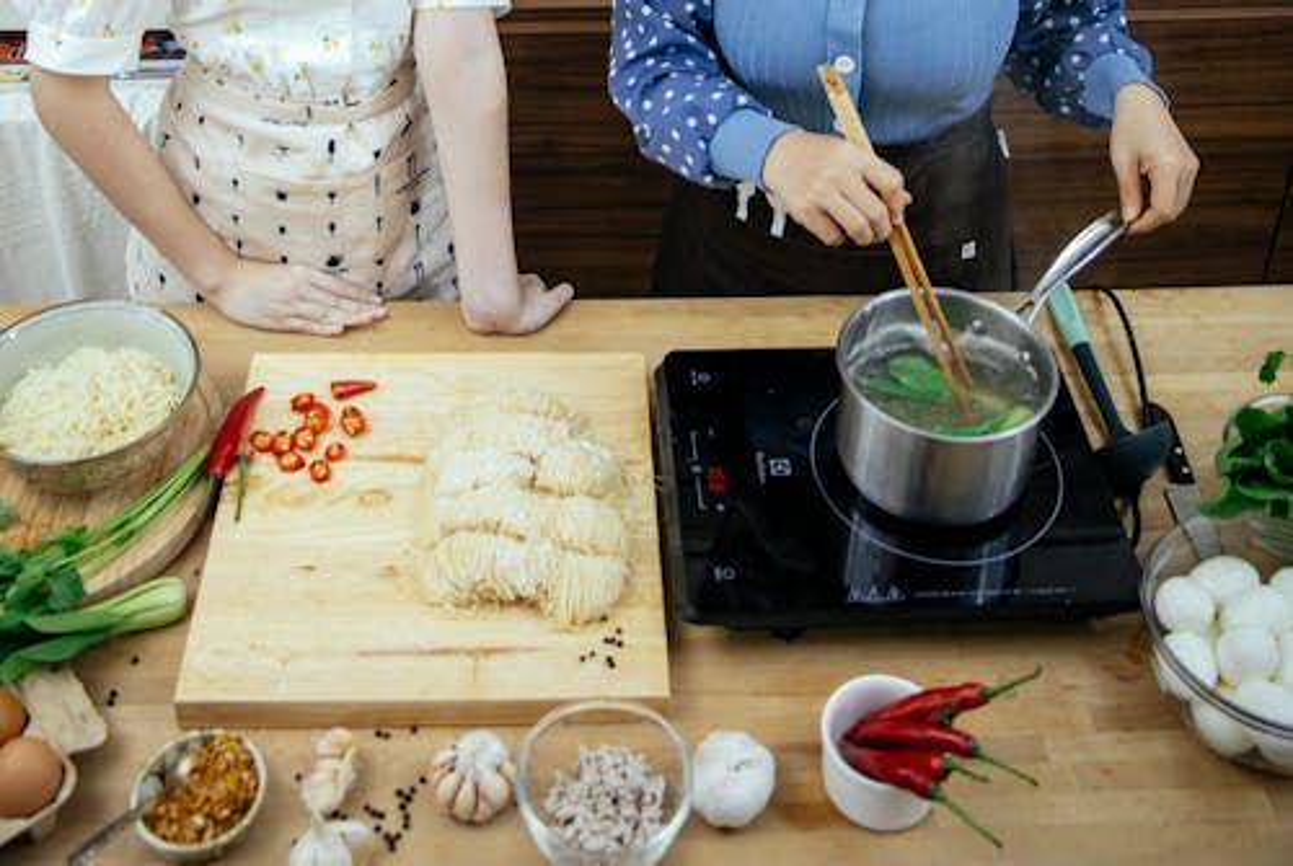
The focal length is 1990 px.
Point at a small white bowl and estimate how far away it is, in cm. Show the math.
Location: (852, 781)
Edges: (854, 678), (877, 828)
Size in the image = √((877 - 854)² + (828 - 678)²) = 152 px
True size ≈ 9.2 cm
Distance = focal length · true size / size in the image = 1990 · 9.2 / 152 = 120.4 cm
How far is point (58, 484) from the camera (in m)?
1.35
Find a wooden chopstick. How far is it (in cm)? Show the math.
Location: (903, 249)
Edges: (826, 63), (965, 412)
Size in the image = √((965 - 826)² + (412 - 63)²) = 376 px
True size ≈ 25.5 cm
Distance = focal length · true size / size in the image = 1990 · 25.5 / 376 = 135.0 cm
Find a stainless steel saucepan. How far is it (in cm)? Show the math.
Location: (940, 456)
Edges: (877, 505), (1102, 218)
Size in the image = √((1102 - 877)² + (505 - 218)²) = 365 px
True size ≈ 24.2 cm
Distance = focal length · true size / size in the image = 1990 · 24.2 / 365 = 131.9 cm
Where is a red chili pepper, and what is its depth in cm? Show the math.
Location: (924, 740)
Edges: (854, 725), (1035, 779)
Size in the image = √((1035 - 854)² + (779 - 725)²) = 189 px
True size ≈ 11.3 cm
Distance = focal length · true size / size in the image = 1990 · 11.3 / 189 = 119.0 cm
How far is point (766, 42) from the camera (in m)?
1.51
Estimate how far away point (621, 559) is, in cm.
132.4
